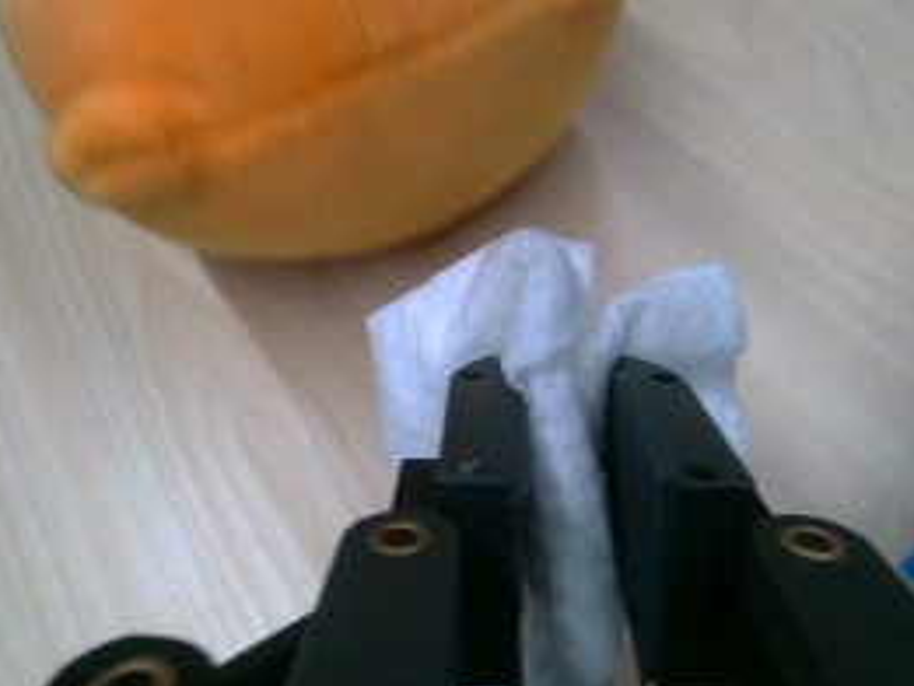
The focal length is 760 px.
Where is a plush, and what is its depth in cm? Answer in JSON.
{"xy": [299, 92], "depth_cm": 12.5}
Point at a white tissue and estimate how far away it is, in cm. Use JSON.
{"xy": [506, 302], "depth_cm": 9.5}
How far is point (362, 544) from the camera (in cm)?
6.5
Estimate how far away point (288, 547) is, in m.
0.15
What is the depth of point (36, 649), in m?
0.14
